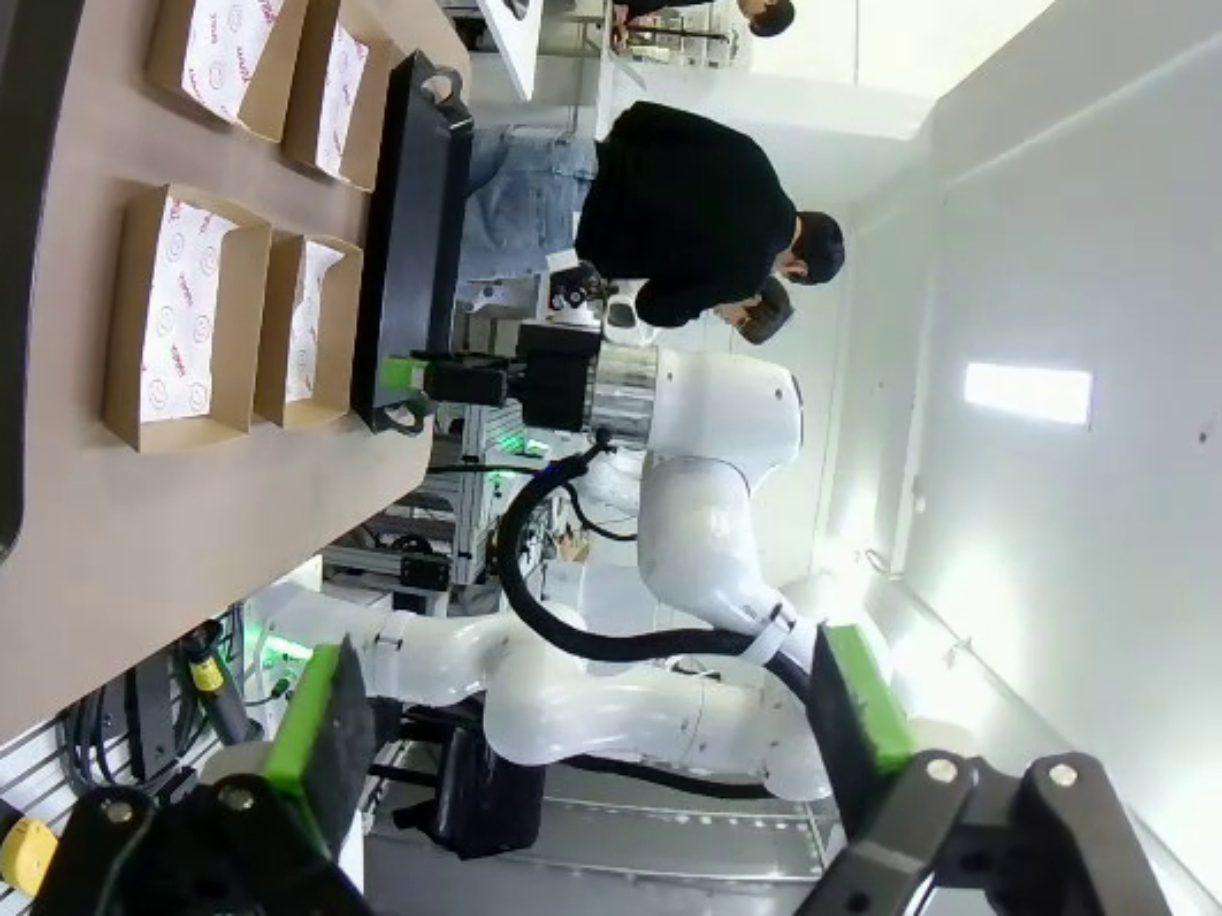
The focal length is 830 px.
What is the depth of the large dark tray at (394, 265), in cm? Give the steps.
True size ≈ 40.7 cm
Edges: (392, 426), (432, 67)
Size in the image = √((432 − 392)² + (426 − 67)²) = 361 px
Depth = focal length × true size ÷ size in the image = 830 × 40.7 ÷ 361 = 93.6 cm
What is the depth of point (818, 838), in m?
4.426
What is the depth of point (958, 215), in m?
3.969
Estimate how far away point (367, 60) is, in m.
0.717
